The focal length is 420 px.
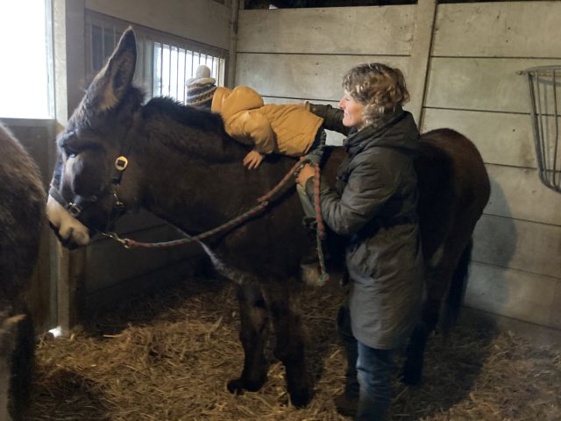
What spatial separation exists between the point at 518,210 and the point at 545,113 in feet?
2.10

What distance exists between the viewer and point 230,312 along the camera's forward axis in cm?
309

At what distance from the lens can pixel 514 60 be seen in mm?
2682

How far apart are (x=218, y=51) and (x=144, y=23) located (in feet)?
2.81

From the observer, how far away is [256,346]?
2211 mm

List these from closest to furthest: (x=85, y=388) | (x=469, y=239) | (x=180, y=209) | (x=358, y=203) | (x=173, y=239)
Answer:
(x=358, y=203)
(x=180, y=209)
(x=85, y=388)
(x=469, y=239)
(x=173, y=239)

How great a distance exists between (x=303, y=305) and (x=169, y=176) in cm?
187

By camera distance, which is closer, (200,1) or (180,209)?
(180,209)

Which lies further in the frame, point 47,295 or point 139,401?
point 47,295

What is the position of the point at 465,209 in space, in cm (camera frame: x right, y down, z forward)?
(109, -1, 246)

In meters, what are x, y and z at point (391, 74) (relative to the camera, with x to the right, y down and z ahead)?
(0.40, -0.49, 1.50)

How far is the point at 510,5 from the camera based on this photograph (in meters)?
2.65

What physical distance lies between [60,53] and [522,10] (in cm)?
274

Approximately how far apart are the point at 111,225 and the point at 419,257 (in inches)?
51.0

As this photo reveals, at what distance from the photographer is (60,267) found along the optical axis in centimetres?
249

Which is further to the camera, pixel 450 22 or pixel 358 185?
pixel 450 22

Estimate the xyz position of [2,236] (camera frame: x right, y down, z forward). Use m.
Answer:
(-0.70, 0.06, 1.05)

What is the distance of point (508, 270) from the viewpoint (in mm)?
2938

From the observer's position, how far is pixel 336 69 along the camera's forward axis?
3.20 m

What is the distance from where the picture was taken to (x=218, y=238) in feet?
6.07

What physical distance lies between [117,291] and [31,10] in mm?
1791

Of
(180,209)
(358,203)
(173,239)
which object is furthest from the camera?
(173,239)

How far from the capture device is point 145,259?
312 cm
